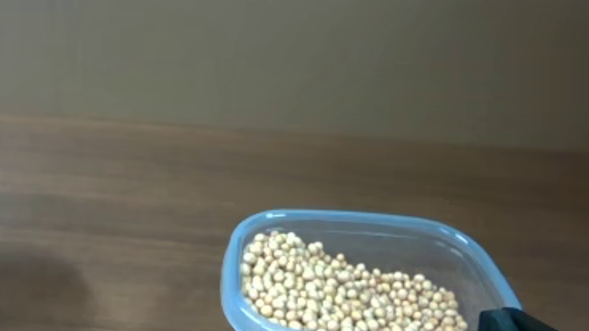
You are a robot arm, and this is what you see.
Question: Range to pixel x=123, y=218?
Answer: 17.4 in.

Question: How far are pixel x=253, y=11 and pixel x=464, y=287 from each other?
Answer: 14.7 in.

Question: What's the length of the vector from pixel x=180, y=188 to pixel x=32, y=3?
Answer: 10.9 in.

Question: Checking: how far is pixel x=253, y=11 from my camera right now?
Answer: 22.5 in.

